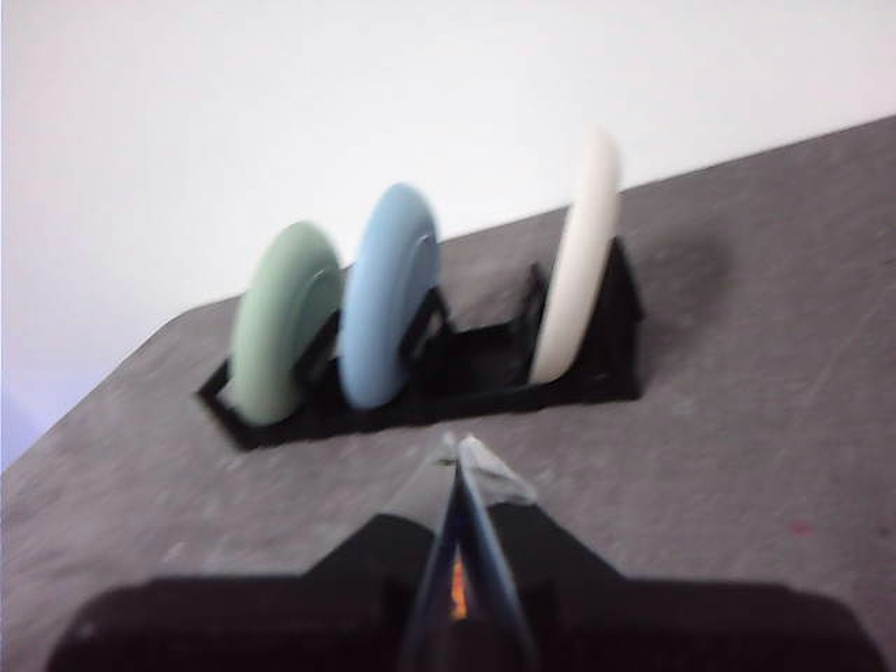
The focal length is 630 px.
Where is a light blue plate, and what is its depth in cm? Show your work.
Pixel: (394, 273)
Edges: (352, 405), (420, 194)
Apparent size = √((420 - 352)² + (405 - 194)²) = 222 px
Real size ≈ 17.8 cm
Distance = focal length × real size / apparent size = 630 × 17.8 / 222 = 50.5 cm
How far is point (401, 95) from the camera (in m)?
0.793
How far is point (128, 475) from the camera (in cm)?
68.7
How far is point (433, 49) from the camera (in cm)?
75.0
